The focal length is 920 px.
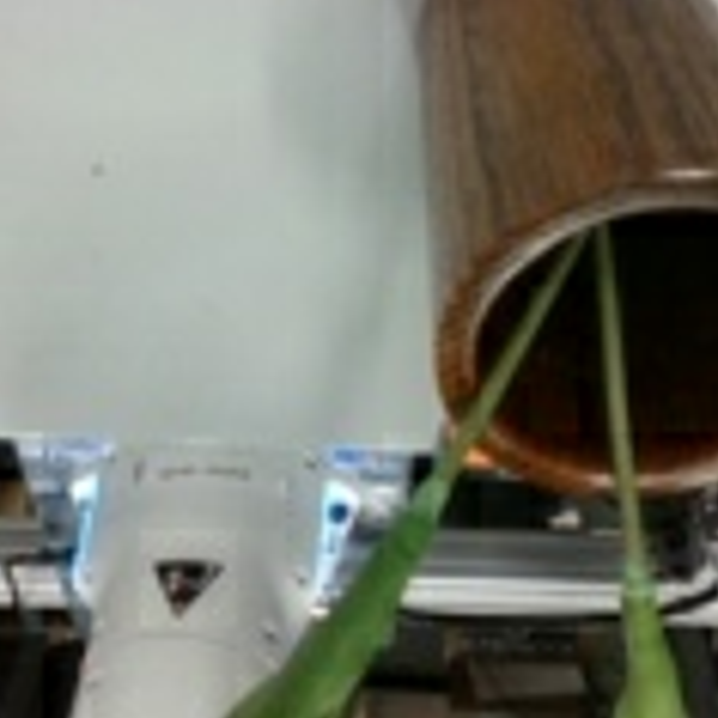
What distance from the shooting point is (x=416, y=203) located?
34.2 cm

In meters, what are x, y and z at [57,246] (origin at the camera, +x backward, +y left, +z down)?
(-0.360, 0.115, -0.043)

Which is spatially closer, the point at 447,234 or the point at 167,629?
the point at 447,234

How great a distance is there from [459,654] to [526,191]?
164.7 centimetres

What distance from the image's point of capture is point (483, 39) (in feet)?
0.743

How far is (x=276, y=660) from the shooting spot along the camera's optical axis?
49.7 cm

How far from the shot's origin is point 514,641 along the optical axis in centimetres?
167.3

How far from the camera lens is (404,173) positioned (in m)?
0.333

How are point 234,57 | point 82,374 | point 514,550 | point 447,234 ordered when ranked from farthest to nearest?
point 514,550 → point 82,374 → point 234,57 → point 447,234

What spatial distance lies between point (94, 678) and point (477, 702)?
138.3 centimetres

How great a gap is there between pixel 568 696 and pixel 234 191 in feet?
5.259

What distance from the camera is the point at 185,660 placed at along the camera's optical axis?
1.533ft

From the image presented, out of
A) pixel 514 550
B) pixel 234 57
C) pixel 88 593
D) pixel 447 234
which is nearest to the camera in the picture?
pixel 447 234

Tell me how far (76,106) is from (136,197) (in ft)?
0.124

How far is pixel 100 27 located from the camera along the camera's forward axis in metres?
0.301

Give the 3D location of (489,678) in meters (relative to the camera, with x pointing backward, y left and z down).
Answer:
(-1.701, -0.244, 0.596)

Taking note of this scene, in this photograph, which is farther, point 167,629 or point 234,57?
point 167,629

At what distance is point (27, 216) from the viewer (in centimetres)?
35.1

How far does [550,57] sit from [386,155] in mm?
129

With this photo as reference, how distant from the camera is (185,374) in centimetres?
40.4

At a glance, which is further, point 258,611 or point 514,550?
point 514,550

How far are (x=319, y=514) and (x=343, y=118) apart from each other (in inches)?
12.32

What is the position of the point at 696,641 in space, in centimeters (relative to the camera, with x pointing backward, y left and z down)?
(-137.5, -50.9, 42.7)
